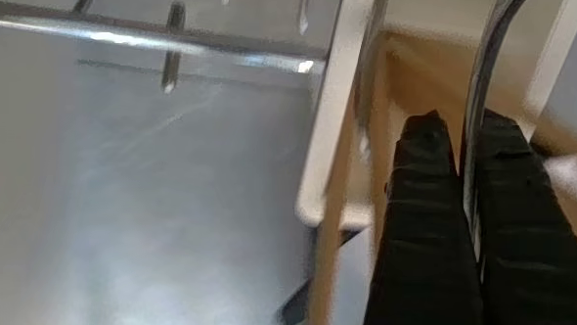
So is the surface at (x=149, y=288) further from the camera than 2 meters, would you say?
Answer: no
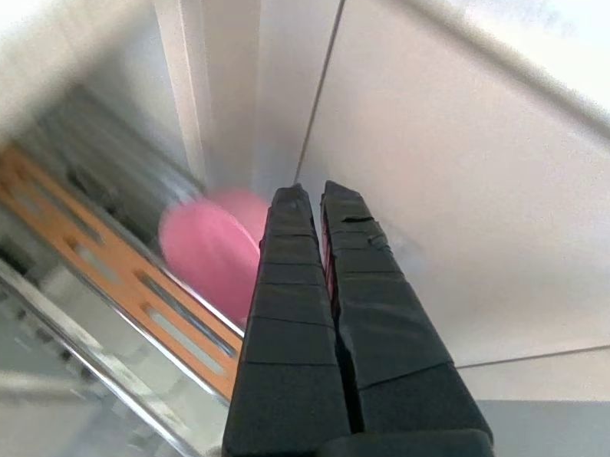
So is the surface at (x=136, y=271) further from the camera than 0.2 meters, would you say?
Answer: yes
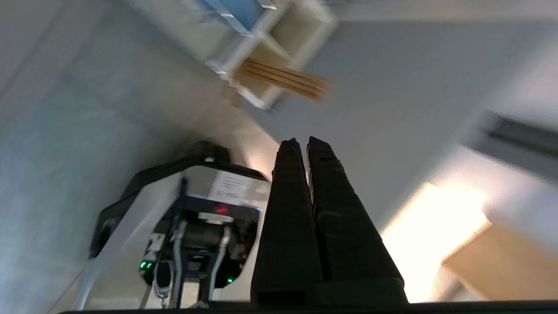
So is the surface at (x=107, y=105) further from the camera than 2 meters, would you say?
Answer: no
